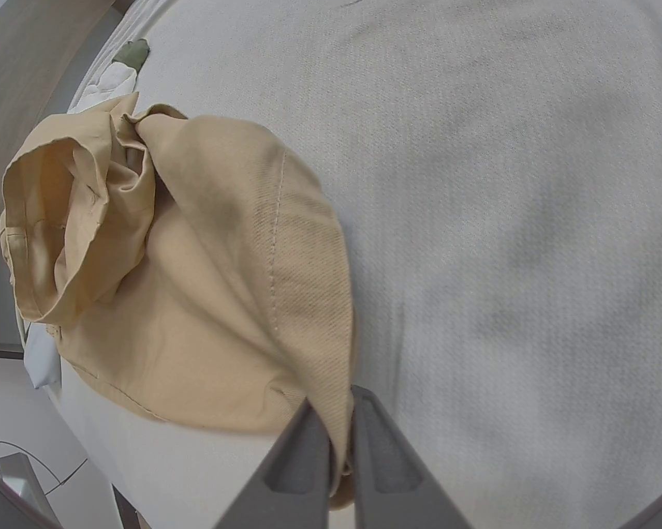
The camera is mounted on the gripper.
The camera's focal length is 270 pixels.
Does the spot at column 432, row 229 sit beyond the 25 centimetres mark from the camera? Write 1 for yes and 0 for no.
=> 0
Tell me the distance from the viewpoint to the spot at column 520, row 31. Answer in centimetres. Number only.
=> 9
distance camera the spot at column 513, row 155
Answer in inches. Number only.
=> 3
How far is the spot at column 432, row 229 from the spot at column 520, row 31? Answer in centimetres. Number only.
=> 12
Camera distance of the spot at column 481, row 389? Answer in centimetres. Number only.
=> 8
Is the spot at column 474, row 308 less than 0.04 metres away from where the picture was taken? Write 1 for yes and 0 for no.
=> 0
